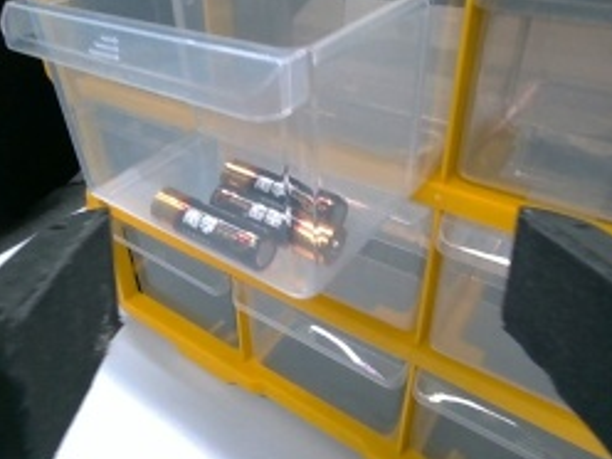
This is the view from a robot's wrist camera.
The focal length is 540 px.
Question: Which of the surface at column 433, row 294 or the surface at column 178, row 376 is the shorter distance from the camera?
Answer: the surface at column 433, row 294

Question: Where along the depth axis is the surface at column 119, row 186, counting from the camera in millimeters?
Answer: 198 millimetres

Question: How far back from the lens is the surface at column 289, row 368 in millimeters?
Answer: 367 millimetres

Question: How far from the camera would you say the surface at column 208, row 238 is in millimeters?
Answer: 178 millimetres

